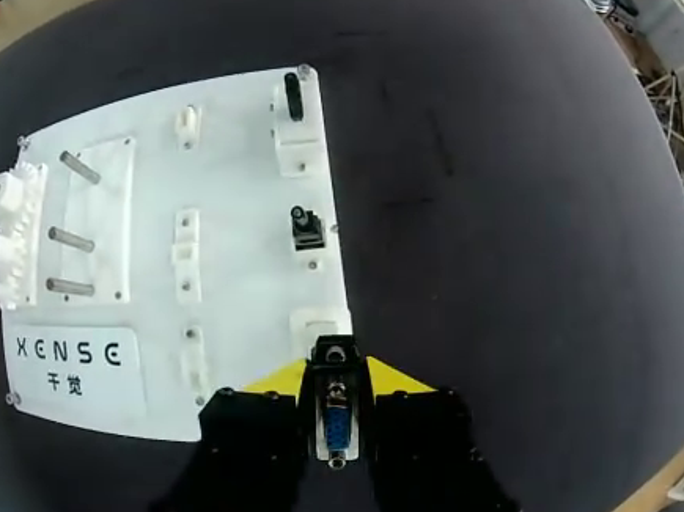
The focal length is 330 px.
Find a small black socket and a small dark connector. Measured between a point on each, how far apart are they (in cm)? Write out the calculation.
Small black socket: pixel (304, 226), depth ≈ 17.7 cm
Small dark connector: pixel (334, 418), depth ≈ 9.9 cm
Gap in the image plane ≈ 6.9 cm
Depth gap = 17.7 - 9.9 = 7.8 cm
Total distance = sqrt(gap in the image plane^2 + depth gap^2) = sqrt(6.9^2 + 7.8^2) = 10.4 cm
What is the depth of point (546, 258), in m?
0.220
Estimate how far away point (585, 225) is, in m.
0.231
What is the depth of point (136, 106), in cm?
20.8
